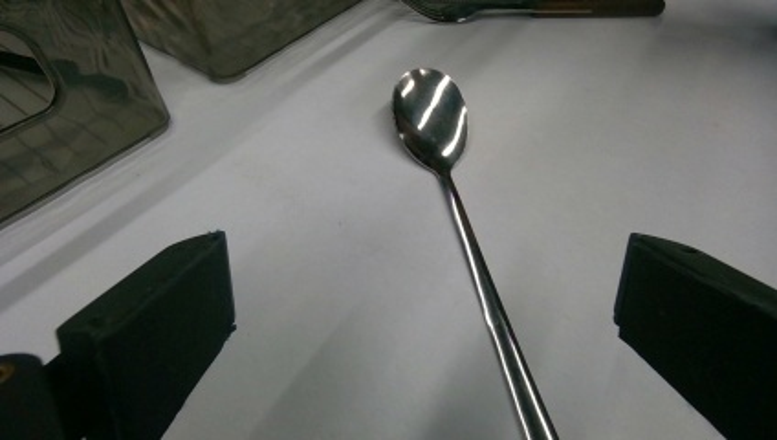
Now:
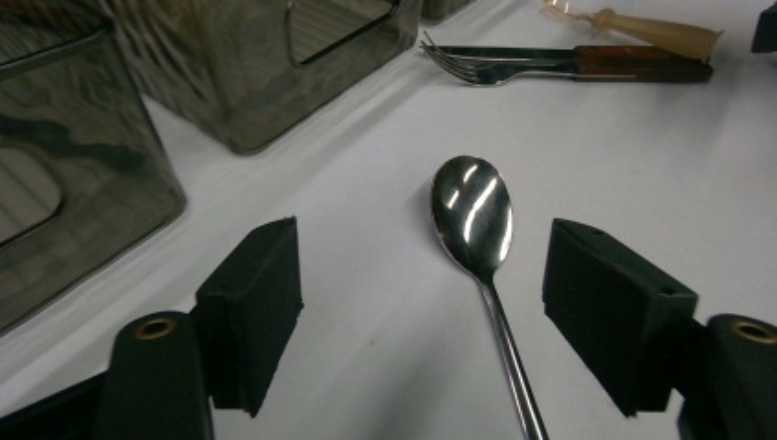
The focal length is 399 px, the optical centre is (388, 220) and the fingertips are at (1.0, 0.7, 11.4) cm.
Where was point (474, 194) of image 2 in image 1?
[429, 93]
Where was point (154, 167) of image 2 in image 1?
[141, 92]
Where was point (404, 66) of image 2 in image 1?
[373, 8]
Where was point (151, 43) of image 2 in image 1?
out of view
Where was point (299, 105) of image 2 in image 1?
[273, 40]
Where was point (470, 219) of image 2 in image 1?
[426, 115]
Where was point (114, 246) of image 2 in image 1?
[104, 153]
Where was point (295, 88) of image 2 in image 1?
[270, 26]
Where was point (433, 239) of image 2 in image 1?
[396, 142]
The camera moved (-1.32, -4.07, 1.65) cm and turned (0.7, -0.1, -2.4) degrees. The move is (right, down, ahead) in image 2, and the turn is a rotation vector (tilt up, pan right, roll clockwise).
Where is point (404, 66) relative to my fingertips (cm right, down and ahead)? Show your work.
Match in image 1: (373, 8)
Lens distortion: small
Corrected for the turn = (373, 8) rotated by (-0.7, 0.1, 2.4) degrees = (383, 14)
Shift in y = 14 - 66 = -52 px
Pixels from centre = 14 - 220 = -206 px
Depth = (focal length * move down - pixels from centre * move ahead) / shift = (399 * (-4.07) - (-206) * 1.65) / (-52) = (-1623.93 - (-339.9)) / (-52) = -1284.03 / (-52) = 24.7 cm
Right of the camera = (x - centre x) * depth / focal length = (404 - 388) * 24.7 / 399 = 1.0 cm
Down from the camera = (y - centre y) * depth / focal length = (66 - 220) * 24.7 / 399 = -9.5 cm
Offset = (right, down, depth) - fingertips = (1.0, -9.5, 24.7) - (1.0, 0.7, 11.4) = (0.0, -10.2, 13.3) cm
Between the fingers? no
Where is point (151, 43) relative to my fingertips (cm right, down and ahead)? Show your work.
Match in image 1: out of view, so can't triangulate
Depth ≈ 16.6 cm
Right of the camera ≈ -10.0 cm
Down from the camera ≈ -7.5 cm
Offset = (right, down, depth) - fingertips = (-10.0, -7.5, 16.6) - (1.0, 0.7, 11.4) = (-11.0, -8.2, 5.2) cm
Between the fingers? no
